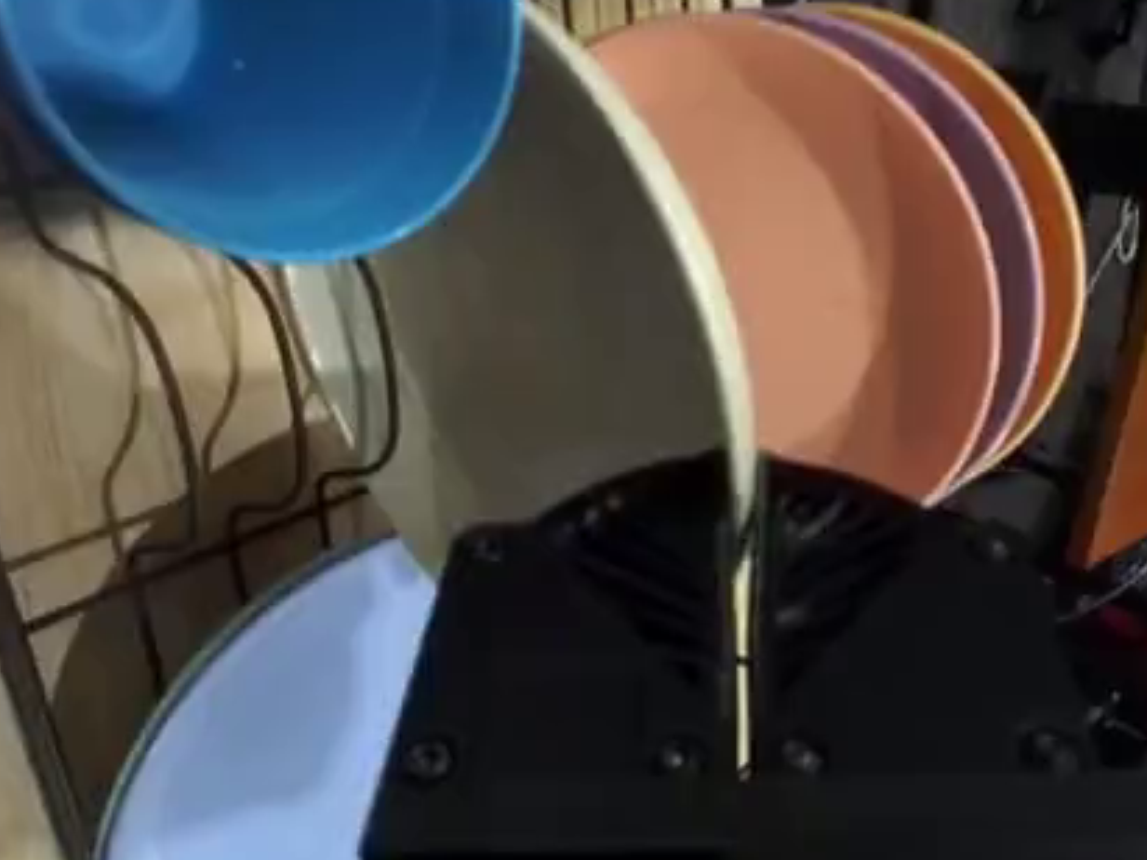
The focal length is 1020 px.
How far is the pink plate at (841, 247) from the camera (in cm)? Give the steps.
Real size ≈ 15.2 cm
Edge pixels: (734, 12), (941, 495)
Apparent size = √((941 - 734)² + (495 - 12)²) = 525 px
Distance from the camera = focal length · real size / apparent size = 1020 · 15.2 / 525 = 29.5 cm
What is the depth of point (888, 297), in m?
0.311
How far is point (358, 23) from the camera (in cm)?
19.8
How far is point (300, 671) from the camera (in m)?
0.309
